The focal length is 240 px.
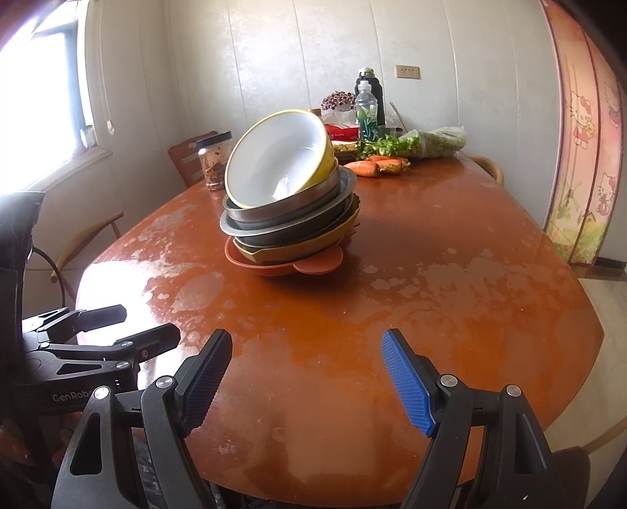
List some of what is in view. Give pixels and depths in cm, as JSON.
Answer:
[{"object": "tilted bowl", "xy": [278, 157], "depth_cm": 24.3}]

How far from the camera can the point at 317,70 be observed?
0.948 m

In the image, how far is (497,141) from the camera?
34.92 inches

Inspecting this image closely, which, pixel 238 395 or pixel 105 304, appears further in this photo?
pixel 105 304

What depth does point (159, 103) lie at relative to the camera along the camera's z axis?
101.9cm

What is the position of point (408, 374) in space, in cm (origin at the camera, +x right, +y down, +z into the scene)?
(3.8, 4.0, 8.0)

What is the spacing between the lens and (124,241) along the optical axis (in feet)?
1.365

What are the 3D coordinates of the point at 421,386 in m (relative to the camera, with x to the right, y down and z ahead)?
(0.039, 0.041, 0.071)

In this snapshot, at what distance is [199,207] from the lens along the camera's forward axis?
47.8cm

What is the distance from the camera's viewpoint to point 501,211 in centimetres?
30.5

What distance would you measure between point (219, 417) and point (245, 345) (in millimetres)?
64

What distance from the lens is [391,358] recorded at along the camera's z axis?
0.333 feet

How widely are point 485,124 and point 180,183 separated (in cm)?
186.6

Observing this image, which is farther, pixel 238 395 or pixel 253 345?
pixel 253 345

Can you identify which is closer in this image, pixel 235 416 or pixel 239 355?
pixel 235 416

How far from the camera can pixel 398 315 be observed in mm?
186

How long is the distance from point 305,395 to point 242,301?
0.114 m

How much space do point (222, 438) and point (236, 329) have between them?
0.096 metres
